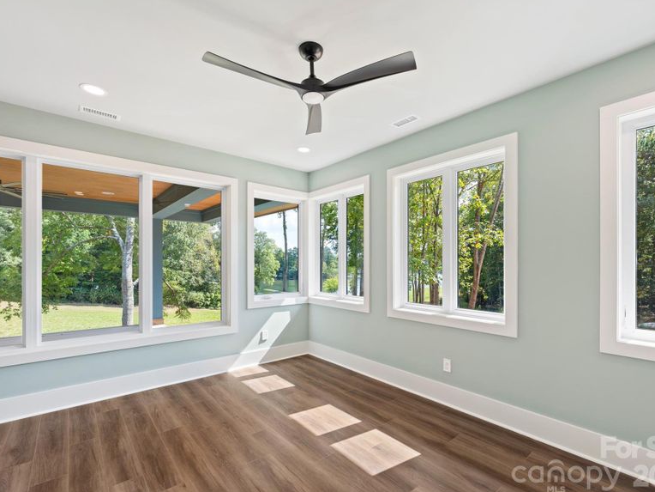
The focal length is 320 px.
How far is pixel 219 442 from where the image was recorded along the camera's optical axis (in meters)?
2.48

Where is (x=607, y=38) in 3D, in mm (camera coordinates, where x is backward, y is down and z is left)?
(-1938, -1266, -1712)

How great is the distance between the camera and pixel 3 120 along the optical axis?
293 cm

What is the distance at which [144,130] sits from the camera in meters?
3.52

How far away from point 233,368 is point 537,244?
11.9 feet

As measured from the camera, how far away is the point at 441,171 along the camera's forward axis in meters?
3.30

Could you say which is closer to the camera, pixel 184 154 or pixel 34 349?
pixel 34 349

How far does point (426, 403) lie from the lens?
10.1 ft

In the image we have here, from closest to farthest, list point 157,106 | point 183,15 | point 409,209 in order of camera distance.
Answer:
point 183,15 → point 157,106 → point 409,209

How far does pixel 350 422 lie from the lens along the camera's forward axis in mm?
2746

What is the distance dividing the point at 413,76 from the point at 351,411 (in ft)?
9.34

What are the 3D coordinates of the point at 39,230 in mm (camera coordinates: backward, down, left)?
(-3106, -140, 2656)

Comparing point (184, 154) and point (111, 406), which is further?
point (184, 154)

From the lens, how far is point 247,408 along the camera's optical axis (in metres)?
3.05

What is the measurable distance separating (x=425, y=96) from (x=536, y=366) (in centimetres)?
232

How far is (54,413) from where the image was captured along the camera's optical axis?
301 centimetres

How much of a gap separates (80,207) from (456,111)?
3.83 m

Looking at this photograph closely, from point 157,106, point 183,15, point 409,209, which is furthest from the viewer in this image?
point 409,209

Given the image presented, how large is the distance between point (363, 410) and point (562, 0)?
321 centimetres

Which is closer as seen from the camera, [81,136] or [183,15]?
[183,15]

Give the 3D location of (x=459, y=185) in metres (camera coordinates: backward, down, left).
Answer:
(-3.20, -0.60, -1.32)

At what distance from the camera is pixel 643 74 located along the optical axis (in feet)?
6.60

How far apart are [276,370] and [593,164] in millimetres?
3778
